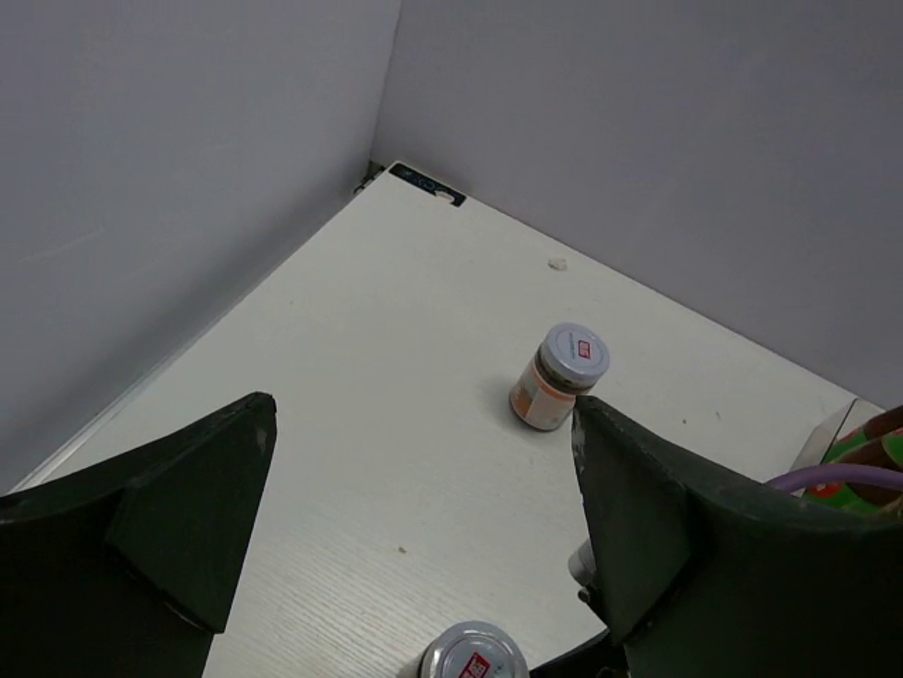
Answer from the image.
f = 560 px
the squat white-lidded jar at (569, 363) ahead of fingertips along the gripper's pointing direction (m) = 0.210
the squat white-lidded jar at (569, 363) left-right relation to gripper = right
